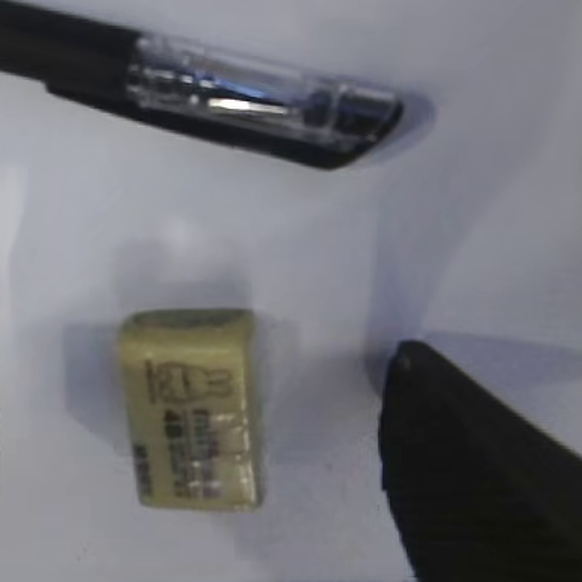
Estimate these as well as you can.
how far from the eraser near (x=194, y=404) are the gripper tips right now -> Looks like 7 millimeters.
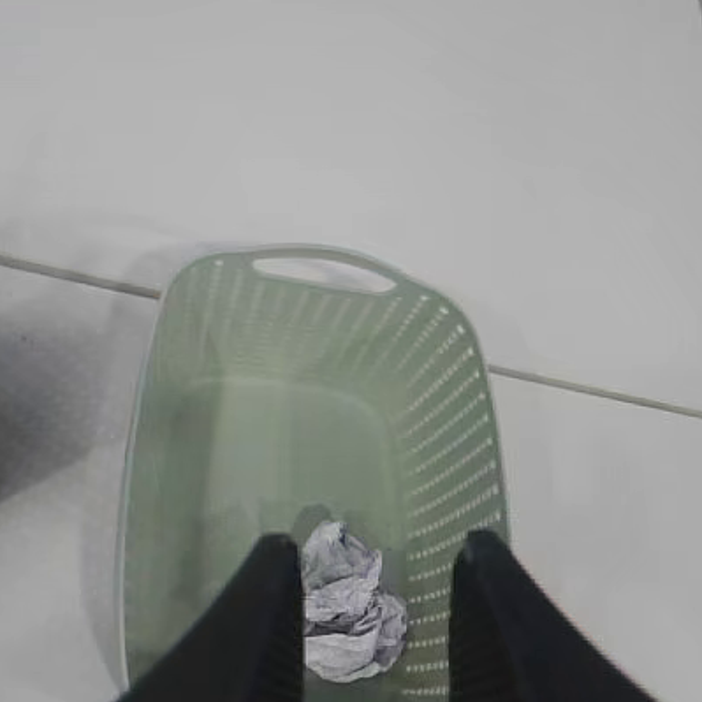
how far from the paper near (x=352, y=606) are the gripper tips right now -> Looks like 251 millimeters.
